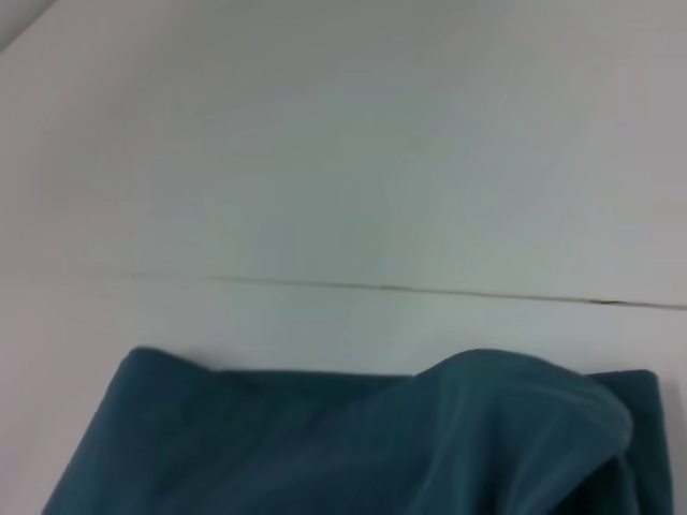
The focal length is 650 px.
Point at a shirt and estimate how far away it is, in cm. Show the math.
Position in the image: (354, 451)
Edge pixels: (87, 431), (664, 431)
Size in pixels = 664 - 87 = 577 px
True size ≈ 24.4 cm
Distance from the camera = focal length × true size / size in pixels = 650 × 24.4 / 577 = 27.5 cm
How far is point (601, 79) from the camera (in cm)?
43.4
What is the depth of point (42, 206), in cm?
51.7
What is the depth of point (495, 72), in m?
0.47
